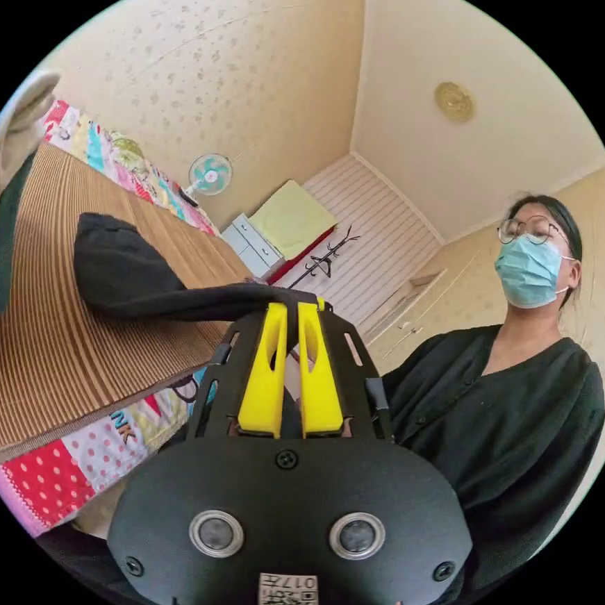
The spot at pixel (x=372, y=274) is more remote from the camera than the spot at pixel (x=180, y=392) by 259 centimetres.
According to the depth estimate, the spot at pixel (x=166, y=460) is 4 centimetres from the camera.
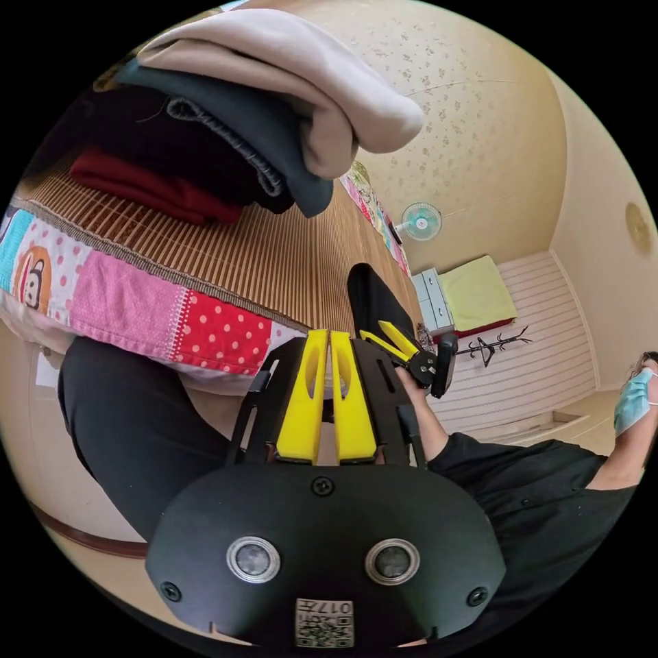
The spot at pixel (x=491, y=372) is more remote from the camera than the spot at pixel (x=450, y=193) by 75 centimetres.
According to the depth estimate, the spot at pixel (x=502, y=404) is 200 centimetres from the camera.
